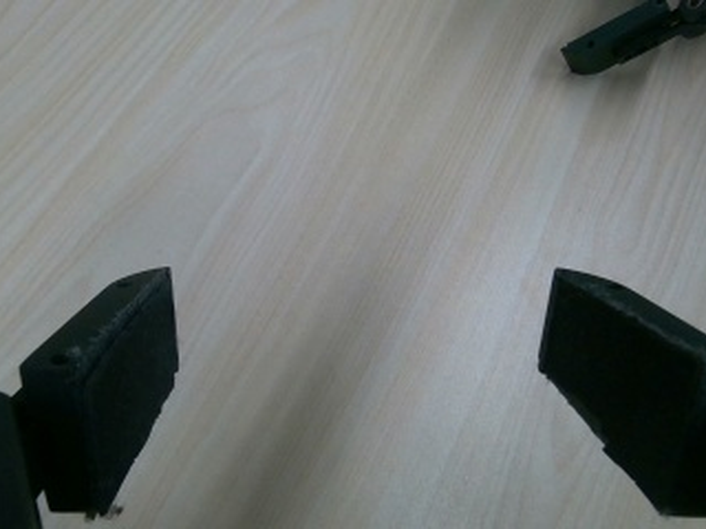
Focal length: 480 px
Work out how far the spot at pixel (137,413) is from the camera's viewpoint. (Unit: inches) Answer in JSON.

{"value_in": 2.9}

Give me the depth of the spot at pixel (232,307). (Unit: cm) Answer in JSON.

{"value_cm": 18.3}

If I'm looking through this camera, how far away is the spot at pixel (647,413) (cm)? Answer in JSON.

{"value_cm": 7.5}

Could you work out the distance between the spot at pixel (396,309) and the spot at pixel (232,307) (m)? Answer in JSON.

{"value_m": 0.064}

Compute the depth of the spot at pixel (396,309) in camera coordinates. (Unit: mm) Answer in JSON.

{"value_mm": 192}

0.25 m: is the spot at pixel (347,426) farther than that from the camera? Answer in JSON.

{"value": false}

